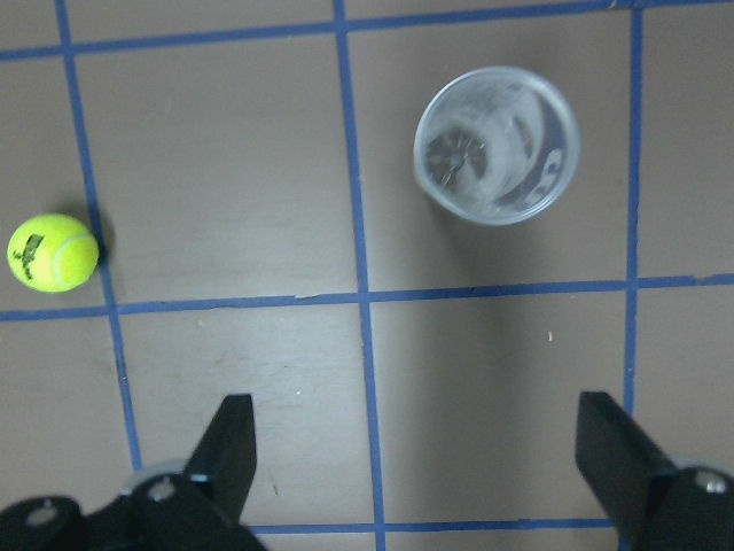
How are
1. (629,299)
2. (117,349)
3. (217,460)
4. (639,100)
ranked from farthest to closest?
(117,349), (629,299), (639,100), (217,460)

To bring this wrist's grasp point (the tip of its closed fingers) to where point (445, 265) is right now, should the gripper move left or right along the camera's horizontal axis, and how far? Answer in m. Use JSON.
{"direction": "right", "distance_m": 0.051}

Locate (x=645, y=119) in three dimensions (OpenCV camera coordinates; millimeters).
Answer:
(227, -130, 452)

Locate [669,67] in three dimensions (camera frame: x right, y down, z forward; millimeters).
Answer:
(243, -171, 443)

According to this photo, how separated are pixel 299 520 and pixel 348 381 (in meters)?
0.159

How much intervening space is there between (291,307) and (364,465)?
17.3 cm

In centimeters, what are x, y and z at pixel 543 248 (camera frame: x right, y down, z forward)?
(14.8, -2.2, 47.7)

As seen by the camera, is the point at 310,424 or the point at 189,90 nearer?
the point at 189,90

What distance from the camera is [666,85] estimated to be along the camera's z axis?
446mm

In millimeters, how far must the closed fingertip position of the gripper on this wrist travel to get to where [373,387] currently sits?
359

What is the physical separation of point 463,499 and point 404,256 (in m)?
0.251

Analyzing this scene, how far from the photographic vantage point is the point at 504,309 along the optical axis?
490mm

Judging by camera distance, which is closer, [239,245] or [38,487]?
[239,245]

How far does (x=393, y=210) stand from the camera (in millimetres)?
477

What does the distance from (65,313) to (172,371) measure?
0.114 m

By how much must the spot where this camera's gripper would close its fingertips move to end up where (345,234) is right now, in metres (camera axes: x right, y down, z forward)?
(-0.039, -0.074, 0.324)

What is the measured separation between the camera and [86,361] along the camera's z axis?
0.519 meters

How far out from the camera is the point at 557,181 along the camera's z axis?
0.292m

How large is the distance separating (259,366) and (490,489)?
0.837 feet

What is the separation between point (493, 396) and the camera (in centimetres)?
50.7

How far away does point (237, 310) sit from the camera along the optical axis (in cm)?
50.2

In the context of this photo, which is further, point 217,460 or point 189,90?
point 189,90

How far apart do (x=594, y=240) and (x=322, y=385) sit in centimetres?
28.2

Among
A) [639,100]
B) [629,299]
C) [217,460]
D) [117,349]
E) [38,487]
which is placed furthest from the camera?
[38,487]

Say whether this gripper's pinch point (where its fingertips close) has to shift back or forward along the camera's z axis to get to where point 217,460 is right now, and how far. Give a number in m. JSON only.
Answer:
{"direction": "back", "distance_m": 0.047}

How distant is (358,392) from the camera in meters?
0.512

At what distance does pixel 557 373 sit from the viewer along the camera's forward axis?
0.500 metres
